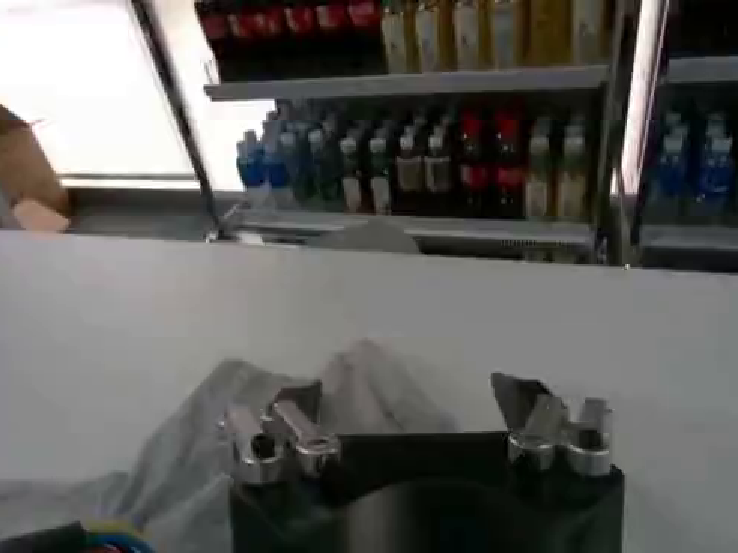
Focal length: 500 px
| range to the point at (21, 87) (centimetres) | 234.7 |
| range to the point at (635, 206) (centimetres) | 93.2 |
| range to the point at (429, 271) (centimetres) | 34.5 |
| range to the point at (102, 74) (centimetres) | 213.1 |
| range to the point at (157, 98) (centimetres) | 210.5 |
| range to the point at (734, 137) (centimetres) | 92.5 |
